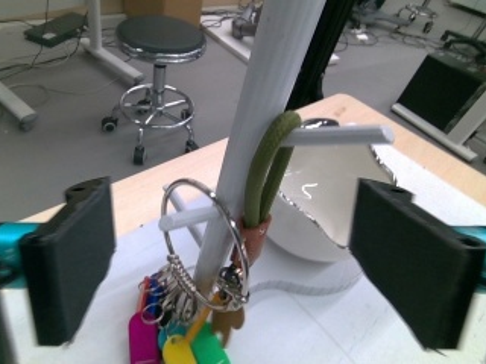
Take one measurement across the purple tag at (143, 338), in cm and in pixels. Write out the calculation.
True size: about 2.0 cm
Opposite edges: (129, 338), (157, 338)
Size in the image = 157 - 129 = 28 px
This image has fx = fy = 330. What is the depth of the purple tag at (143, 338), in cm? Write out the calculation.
Depth = focal length * true size / size in the image = 330 * 2.0 / 28 = 23.6 cm
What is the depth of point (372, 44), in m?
2.688
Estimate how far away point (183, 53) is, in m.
1.087
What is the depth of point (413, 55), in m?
2.664
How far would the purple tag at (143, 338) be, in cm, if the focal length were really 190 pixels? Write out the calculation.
Depth = focal length * true size / size in the image = 190 * 2.0 / 28 = 13.6 cm
